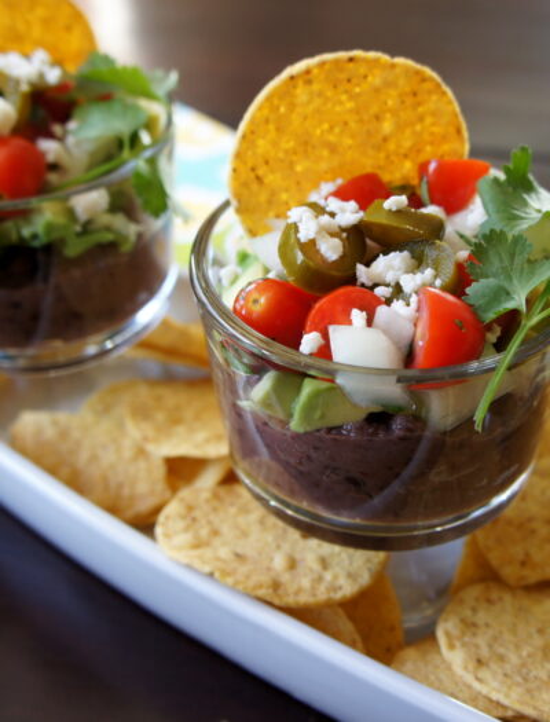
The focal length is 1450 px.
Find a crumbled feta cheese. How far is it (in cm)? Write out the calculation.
Pixel: (387, 268)
Opposite edges: (358, 278), (414, 260)
Size in pixels = sqrt((414 - 358)^2 + (278 - 260)^2) = 59 px
Real size ≈ 1.3 cm
Depth = focal length * real size / size in pixels = 1450 * 1.3 / 59 = 31.9 cm
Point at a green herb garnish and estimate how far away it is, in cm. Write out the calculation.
Pixel: (127, 77)
Opposite edges: (81, 66), (172, 88)
Size in pixels = sqrt((172 - 81)^2 + (88 - 66)^2) = 94 px
Real size ≈ 2.8 cm
Depth = focal length * real size / size in pixels = 1450 * 2.8 / 94 = 43.2 cm
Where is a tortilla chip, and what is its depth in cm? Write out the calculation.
Pixel: (340, 131)
Opposite edges: (233, 169), (450, 92)
Size in pixels = sqrt((450 - 233)^2 + (169 - 92)^2) = 230 px
Real size ≈ 5.9 cm
Depth = focal length * real size / size in pixels = 1450 * 5.9 / 230 = 37.2 cm
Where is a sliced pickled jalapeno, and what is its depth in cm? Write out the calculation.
Pixel: (316, 261)
Opposite edges: (279, 257), (363, 256)
Size in pixels = sqrt((363 - 279)^2 + (257 - 256)^2) = 84 px
Real size ≈ 1.9 cm
Depth = focal length * real size / size in pixels = 1450 * 1.9 / 84 = 32.8 cm
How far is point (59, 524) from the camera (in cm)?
39.4
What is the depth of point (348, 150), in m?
0.375
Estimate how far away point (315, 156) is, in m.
0.375
